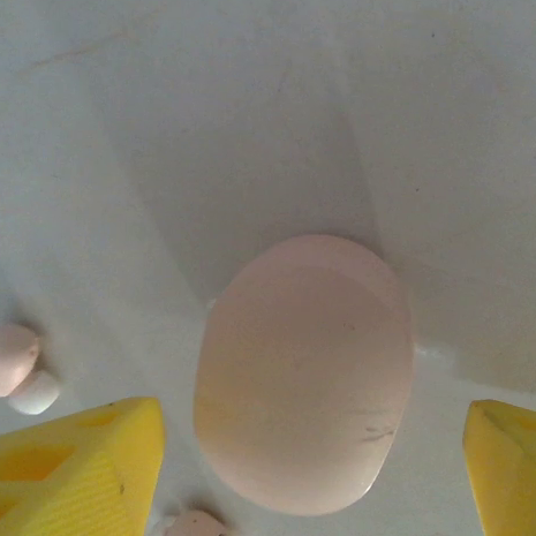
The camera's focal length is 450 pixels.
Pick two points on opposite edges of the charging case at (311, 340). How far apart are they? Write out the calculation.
Real size: about 5.9 cm
Opposite edges: (277, 511), (332, 236)
Apparent size = sqrt((332 - 277)^2 + (511 - 236)^2) = 280 px
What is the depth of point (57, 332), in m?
0.127
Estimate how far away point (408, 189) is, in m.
0.092
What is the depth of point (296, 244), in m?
0.093
